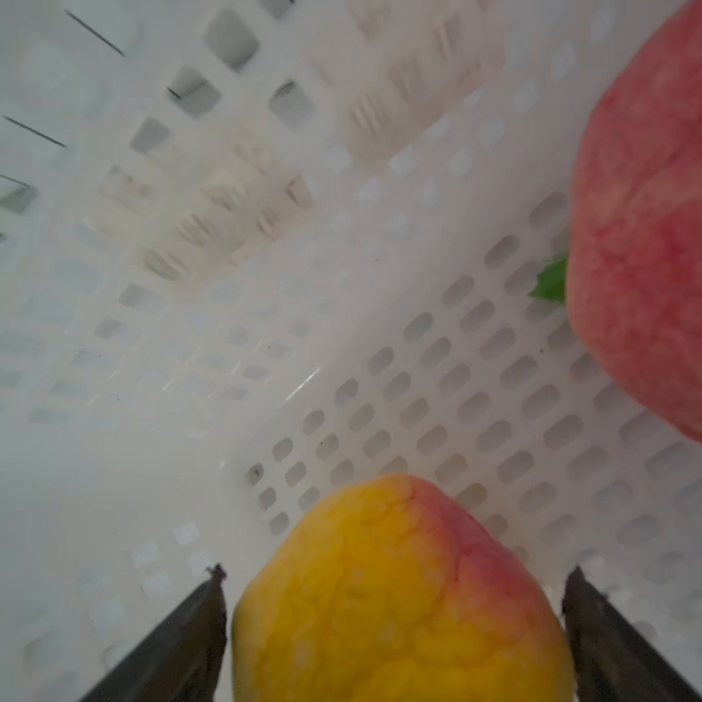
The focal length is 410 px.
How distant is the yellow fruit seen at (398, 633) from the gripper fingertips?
3 centimetres
